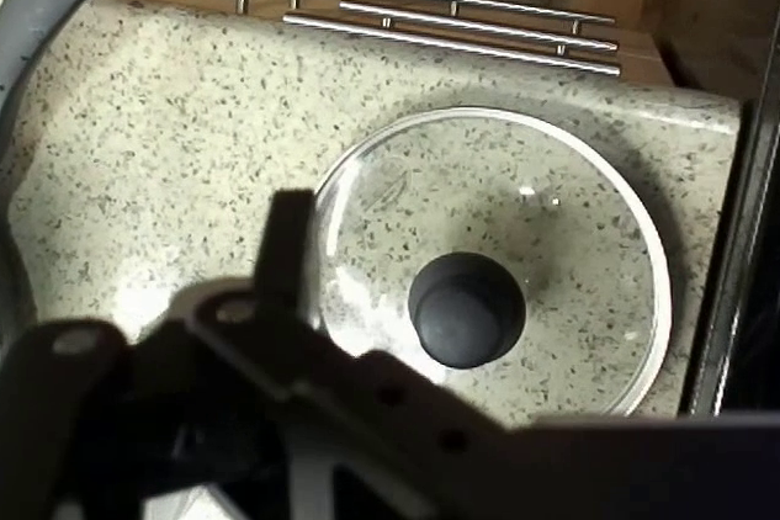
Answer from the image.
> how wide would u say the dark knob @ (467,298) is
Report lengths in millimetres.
51
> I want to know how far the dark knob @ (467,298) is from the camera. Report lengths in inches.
16.1
